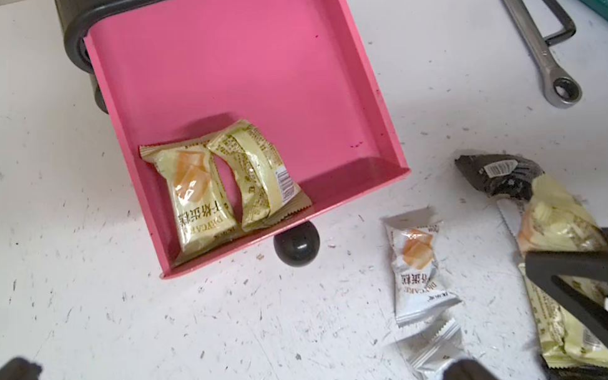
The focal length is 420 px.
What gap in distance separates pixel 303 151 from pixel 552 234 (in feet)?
0.496

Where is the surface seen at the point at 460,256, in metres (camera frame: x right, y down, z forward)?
(0.135, 0.053, 0.405)

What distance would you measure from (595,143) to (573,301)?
11.13 inches

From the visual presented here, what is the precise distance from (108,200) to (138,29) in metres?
0.165

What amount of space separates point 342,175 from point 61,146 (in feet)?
0.895

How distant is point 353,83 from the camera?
304mm

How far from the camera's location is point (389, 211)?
16.03 inches

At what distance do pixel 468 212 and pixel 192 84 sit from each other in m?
0.278

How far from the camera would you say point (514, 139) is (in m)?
0.447

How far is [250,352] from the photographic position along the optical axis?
0.354 metres

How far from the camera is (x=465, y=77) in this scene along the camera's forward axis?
0.461 m

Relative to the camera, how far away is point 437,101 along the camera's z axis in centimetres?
44.9

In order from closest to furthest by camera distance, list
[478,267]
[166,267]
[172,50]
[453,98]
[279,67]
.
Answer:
[166,267] → [172,50] → [279,67] → [478,267] → [453,98]

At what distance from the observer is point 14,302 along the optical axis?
0.335m

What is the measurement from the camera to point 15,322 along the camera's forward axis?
0.331 m

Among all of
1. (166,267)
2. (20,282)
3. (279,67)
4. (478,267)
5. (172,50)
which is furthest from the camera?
(478,267)

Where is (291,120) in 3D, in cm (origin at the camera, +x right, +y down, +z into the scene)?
(-1.0, -4.9, 30.4)

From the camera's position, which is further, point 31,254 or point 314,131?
point 31,254

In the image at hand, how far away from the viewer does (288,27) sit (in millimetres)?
302

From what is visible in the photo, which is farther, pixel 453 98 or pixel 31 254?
pixel 453 98

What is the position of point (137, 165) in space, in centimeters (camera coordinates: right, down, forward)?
(-11.0, -1.6, 26.1)

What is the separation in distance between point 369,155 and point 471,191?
156 mm

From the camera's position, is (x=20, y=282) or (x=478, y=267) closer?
(x=20, y=282)
